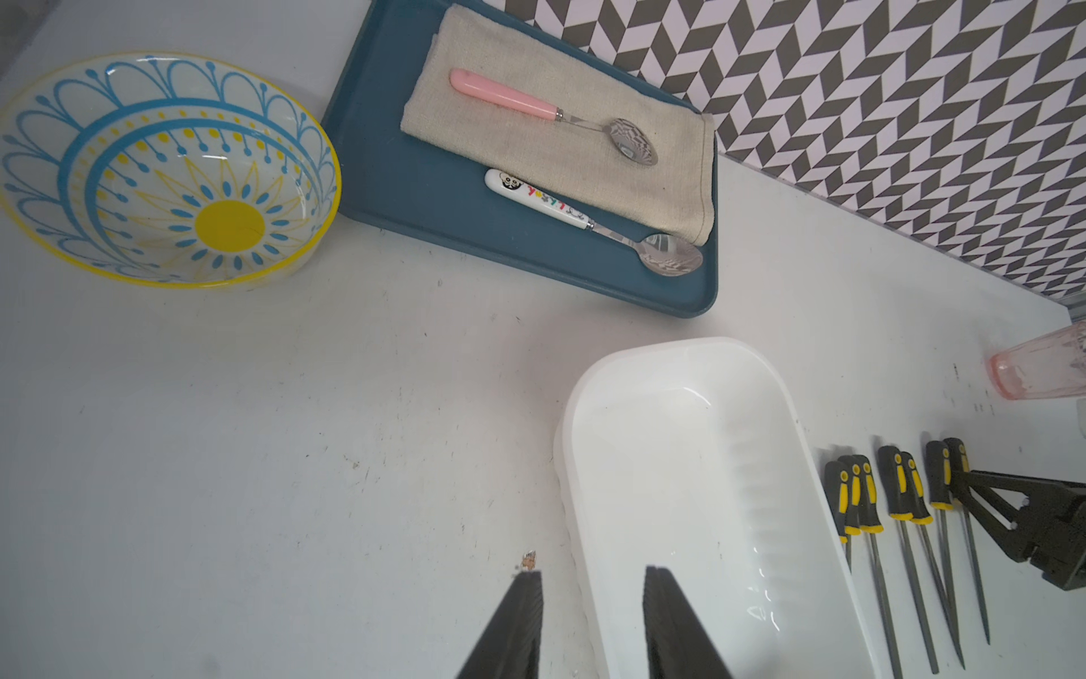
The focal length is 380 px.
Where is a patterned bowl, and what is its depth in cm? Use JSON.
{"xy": [171, 171], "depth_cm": 22.8}
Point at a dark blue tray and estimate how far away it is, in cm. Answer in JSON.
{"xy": [412, 194], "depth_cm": 28.7}
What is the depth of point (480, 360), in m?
0.271
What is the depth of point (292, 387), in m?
0.230
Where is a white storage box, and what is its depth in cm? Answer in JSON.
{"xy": [675, 471], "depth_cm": 29.1}
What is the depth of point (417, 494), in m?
0.235
